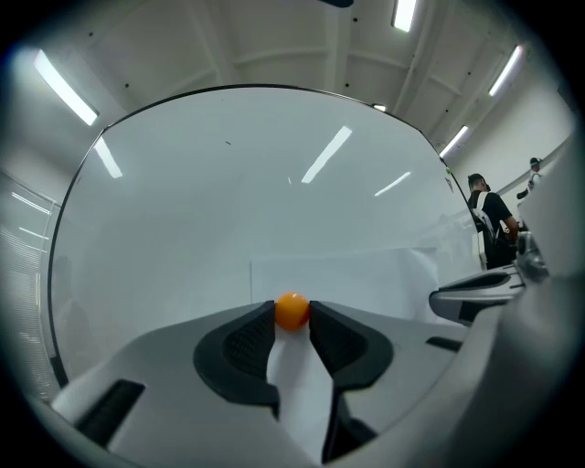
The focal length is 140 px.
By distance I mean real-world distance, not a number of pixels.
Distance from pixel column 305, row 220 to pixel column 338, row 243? 4.1 centimeters
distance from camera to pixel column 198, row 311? 9.7 centimeters
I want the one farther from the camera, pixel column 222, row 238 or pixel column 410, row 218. pixel column 410, row 218
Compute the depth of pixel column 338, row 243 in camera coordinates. 13.6 centimeters
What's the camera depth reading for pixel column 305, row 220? 13.8 centimeters
